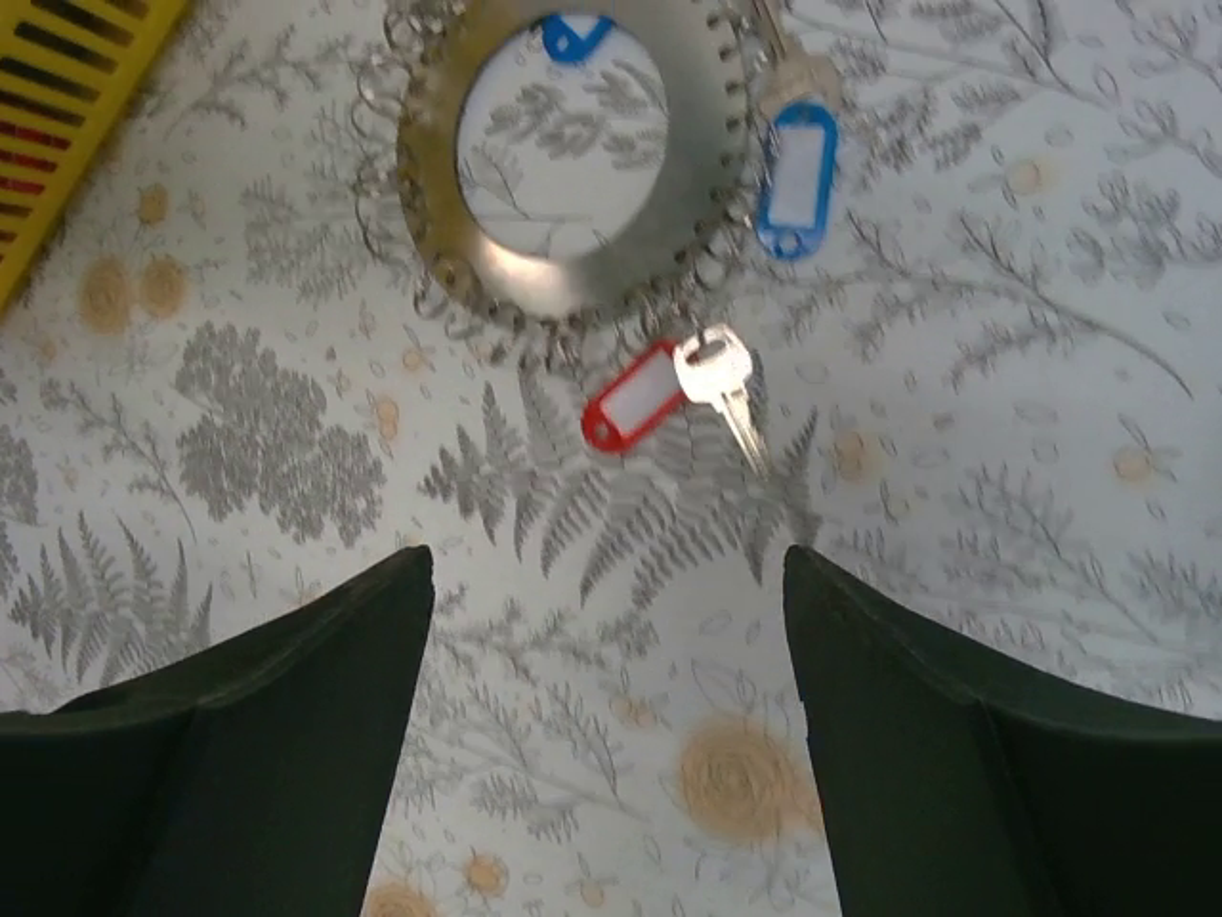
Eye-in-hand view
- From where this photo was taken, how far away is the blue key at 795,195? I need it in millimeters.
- 241 mm
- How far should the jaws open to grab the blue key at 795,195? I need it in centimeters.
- 2.1 cm
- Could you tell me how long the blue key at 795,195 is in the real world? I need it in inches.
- 1.9 in
